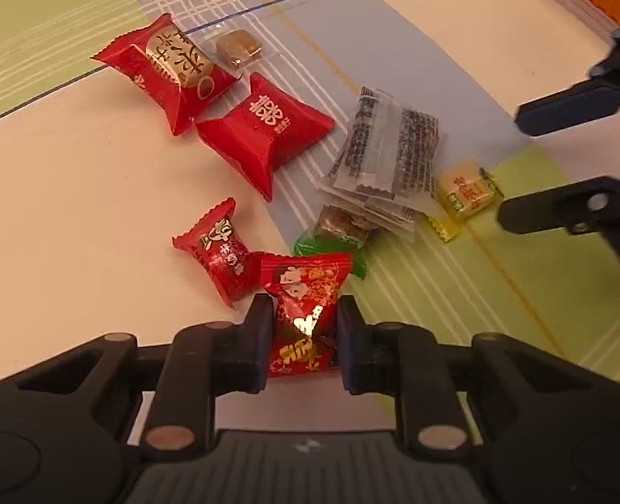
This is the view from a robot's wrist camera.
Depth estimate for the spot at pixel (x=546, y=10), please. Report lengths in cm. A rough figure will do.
29
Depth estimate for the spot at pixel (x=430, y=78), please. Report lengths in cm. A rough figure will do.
25
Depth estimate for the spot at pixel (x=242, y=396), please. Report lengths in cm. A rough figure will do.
17
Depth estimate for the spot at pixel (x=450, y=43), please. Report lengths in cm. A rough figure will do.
26
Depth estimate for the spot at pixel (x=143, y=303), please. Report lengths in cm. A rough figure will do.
18
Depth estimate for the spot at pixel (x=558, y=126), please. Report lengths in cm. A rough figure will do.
20
